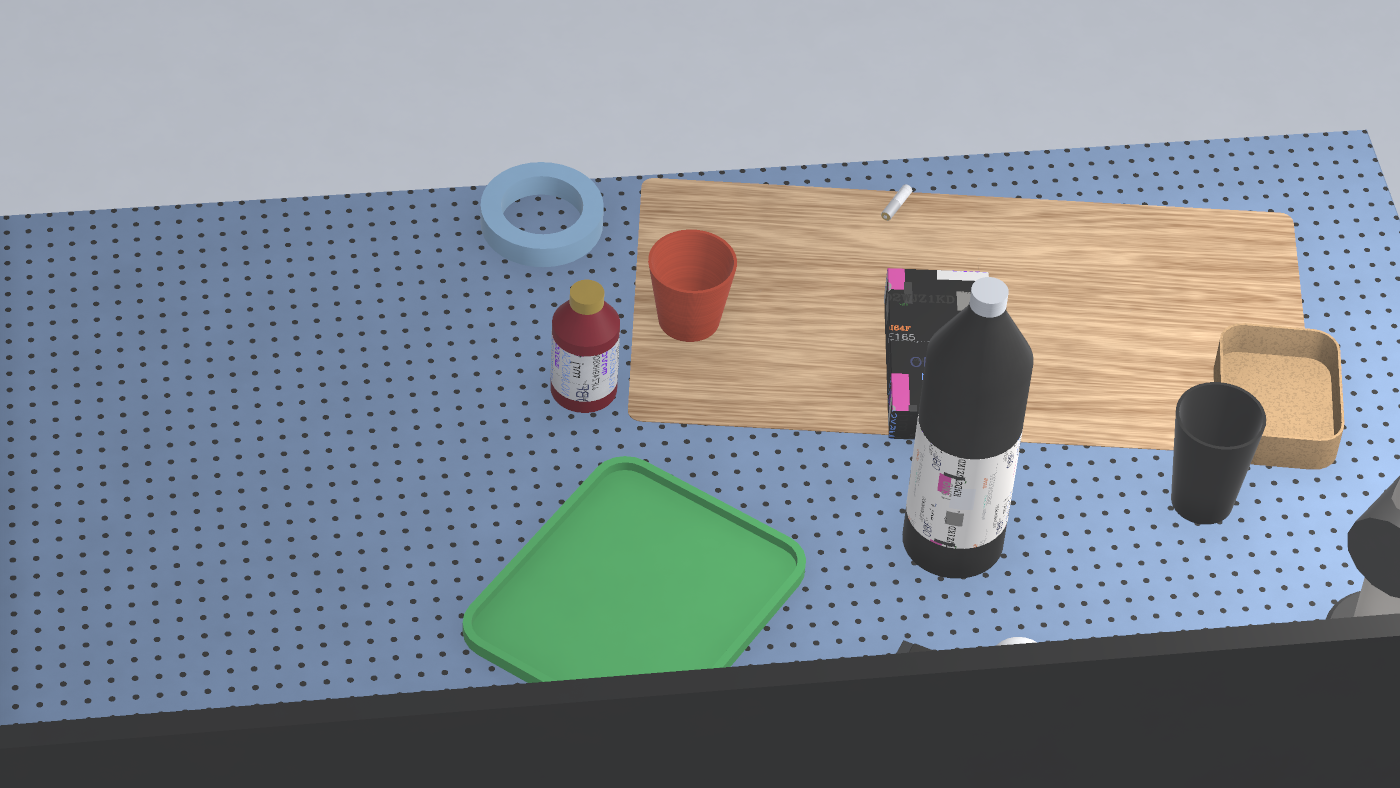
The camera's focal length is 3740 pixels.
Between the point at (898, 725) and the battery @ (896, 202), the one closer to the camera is the point at (898, 725).
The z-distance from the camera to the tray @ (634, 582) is 3.18 metres.
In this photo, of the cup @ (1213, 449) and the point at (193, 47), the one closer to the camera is the cup @ (1213, 449).
